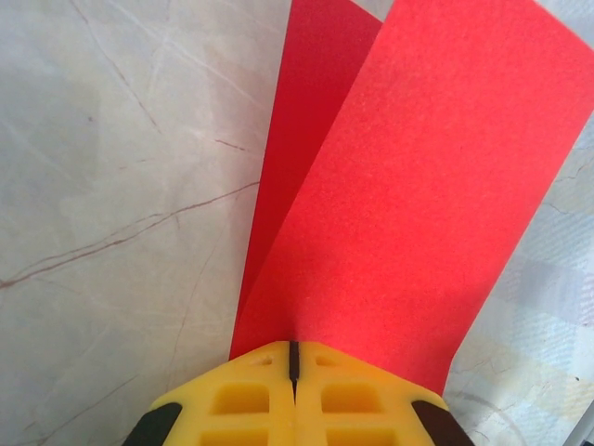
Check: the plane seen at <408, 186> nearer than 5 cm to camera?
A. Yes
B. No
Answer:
B.
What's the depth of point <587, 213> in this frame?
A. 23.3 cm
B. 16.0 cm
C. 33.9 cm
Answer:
A.
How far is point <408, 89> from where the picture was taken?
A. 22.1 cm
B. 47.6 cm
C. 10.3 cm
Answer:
C.
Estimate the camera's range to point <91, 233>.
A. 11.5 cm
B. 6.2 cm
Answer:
B.
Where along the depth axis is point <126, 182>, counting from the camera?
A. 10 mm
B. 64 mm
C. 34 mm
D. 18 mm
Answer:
B.
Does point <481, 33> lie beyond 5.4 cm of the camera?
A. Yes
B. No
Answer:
A.
